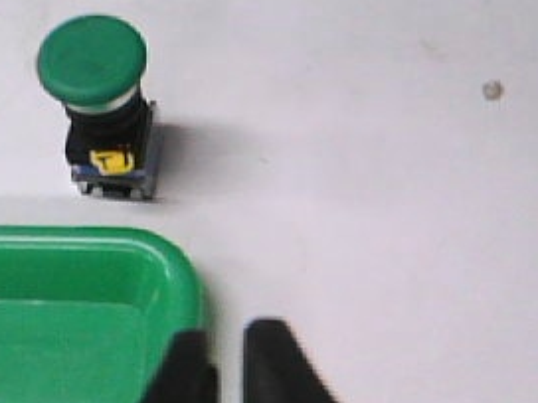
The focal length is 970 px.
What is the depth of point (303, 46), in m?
0.419
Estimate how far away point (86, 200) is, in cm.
37.9
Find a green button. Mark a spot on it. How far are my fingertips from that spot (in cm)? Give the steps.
Where the fingertips would meet: at (240, 399), depth: about 11.7 cm
Green button: at (93, 58), depth: about 32.3 cm
Ahead = object depth - fingertip depth = 32.3 - 11.7 = 20.6 cm
Right of the fingertips: about -4.8 cm
Down from the fingertips: about -5.8 cm
Distance = sqrt(ahead^2 + right^2 + down^2) = sqrt(20.6^2 + (-4.8)^2 + (-5.8)^2) = 21.9 cm
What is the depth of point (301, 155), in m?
0.388
